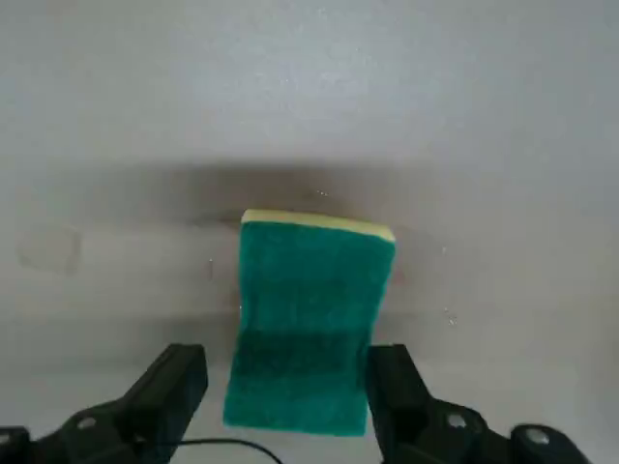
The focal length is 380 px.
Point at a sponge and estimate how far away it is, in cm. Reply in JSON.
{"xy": [314, 270], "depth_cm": 16.2}
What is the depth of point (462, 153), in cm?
17.9
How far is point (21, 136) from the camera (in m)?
0.168
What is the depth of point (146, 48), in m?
0.161
